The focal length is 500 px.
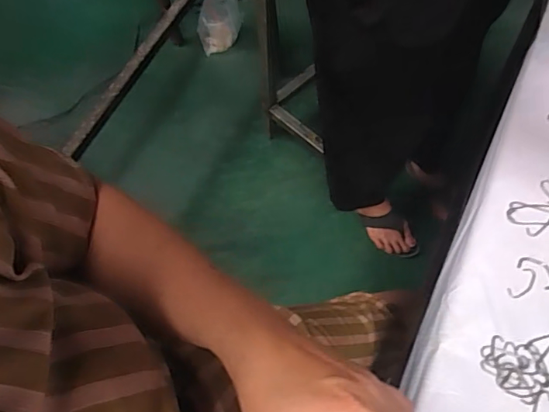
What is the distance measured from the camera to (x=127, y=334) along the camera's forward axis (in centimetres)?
29.4

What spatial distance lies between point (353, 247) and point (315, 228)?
0.387ft

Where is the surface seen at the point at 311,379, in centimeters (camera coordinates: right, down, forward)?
(2.1, 9.4, 27.6)

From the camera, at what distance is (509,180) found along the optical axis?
466mm

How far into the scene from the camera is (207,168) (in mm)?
1431

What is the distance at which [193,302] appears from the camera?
337 mm

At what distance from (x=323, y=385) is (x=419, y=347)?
0.628 ft

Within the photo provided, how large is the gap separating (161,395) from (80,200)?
13.6cm

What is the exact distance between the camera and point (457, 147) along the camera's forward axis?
123.4 centimetres

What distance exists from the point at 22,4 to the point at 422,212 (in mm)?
1727

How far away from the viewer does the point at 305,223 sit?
1.357 metres

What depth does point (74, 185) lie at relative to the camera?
13.31 inches

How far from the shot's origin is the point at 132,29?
1813 millimetres

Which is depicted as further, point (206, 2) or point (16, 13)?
point (16, 13)

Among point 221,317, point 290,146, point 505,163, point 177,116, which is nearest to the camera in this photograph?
point 221,317

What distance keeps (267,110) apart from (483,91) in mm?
579

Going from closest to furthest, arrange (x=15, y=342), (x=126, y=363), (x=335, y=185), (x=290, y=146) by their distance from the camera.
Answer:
(x=15, y=342), (x=126, y=363), (x=335, y=185), (x=290, y=146)

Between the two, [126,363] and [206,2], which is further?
[206,2]

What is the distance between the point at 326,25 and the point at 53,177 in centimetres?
43.0

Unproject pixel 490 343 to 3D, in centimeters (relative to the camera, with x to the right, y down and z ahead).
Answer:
(18.0, 11.4, 40.9)

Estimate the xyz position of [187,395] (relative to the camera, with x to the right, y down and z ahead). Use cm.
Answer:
(-6.6, 14.5, 39.9)

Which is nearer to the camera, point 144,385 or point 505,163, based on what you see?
point 144,385

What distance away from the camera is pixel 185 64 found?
64.91 inches
